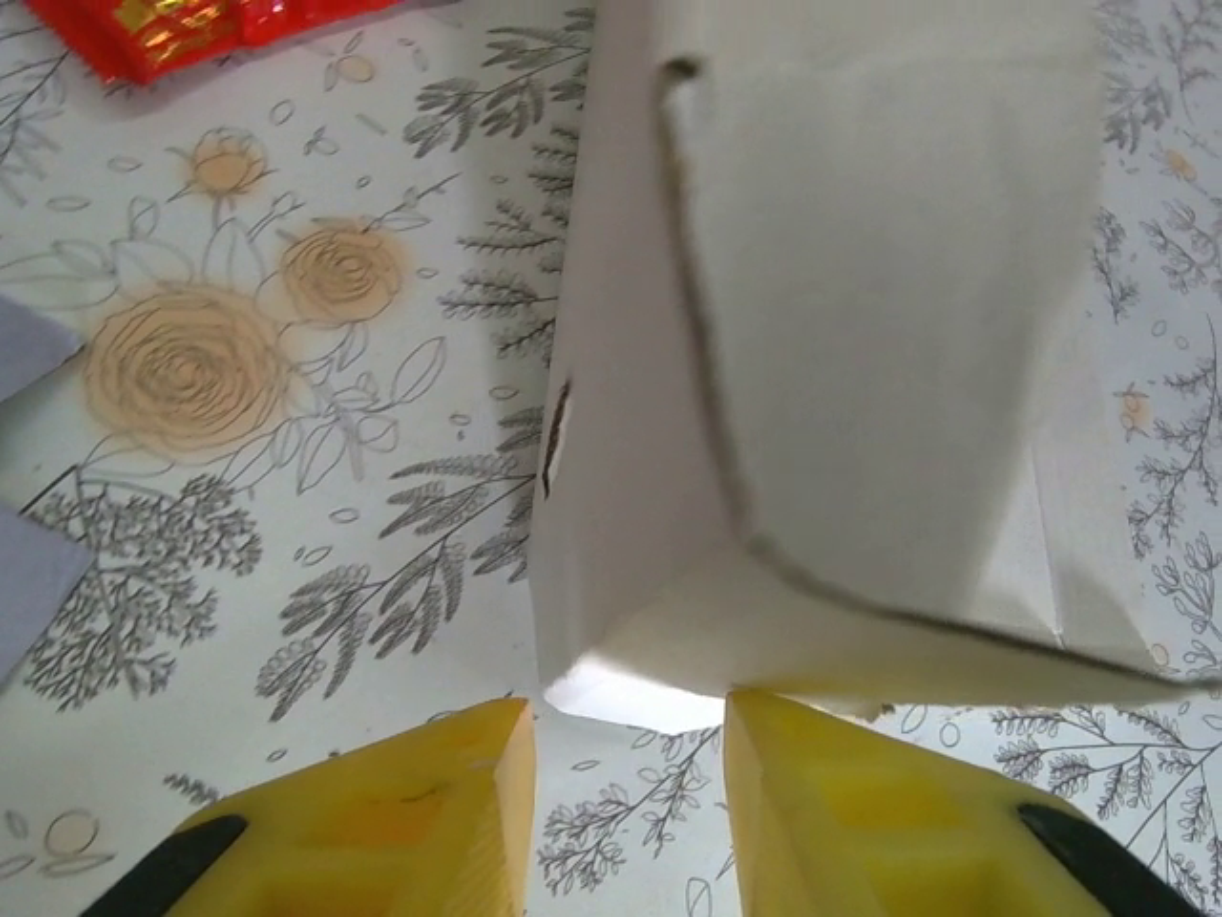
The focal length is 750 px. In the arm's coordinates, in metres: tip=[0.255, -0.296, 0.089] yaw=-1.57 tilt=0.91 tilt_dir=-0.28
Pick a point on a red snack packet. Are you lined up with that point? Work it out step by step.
Red snack packet: pixel (134, 39)
Where the gripper would land if lowered straight down: (518, 753)
Error right in the picture ~ -0.100 m
Error up in the picture ~ 0.152 m
Picture right, in the arm's axes = (cos(yaw), sin(yaw)) = (cos(-1.57), sin(-1.57)) = (0.001, -1.000)
Picture up, in the arm's axes = (-sin(yaw), cos(yaw)) = (1.000, 0.001)
Move = error right * picture right + error up * picture up = -0.100 * (0.001, -1.000) + 0.152 * (1.000, 0.001) = (0.152, 0.100) m
New position = tip + move = (0.255, -0.296) + (0.152, 0.100) = (0.407, -0.196) m
Length of the move = sqrt(0.152**2 + 0.100**2) = 0.182 m
Lined up (within 0.02 m)? 0.182 >= 0.02, so no
